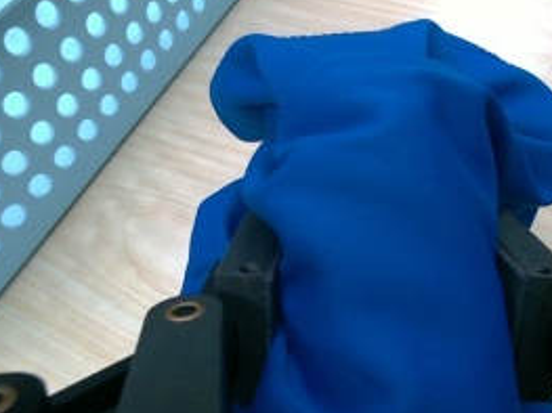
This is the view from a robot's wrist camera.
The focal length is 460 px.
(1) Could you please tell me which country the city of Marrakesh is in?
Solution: Morocco
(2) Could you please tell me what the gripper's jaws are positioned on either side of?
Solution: Blue fabric
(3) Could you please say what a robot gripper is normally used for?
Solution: Grasping and holding objects
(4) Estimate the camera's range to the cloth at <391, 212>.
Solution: 66 mm
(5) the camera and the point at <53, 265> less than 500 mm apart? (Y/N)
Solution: Y
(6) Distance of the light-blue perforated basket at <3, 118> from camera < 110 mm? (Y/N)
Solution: N
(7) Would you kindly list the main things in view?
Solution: Blue cloth, black gripper, perforated grey panel, light wood-grain surface
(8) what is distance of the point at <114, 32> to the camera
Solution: 197 mm
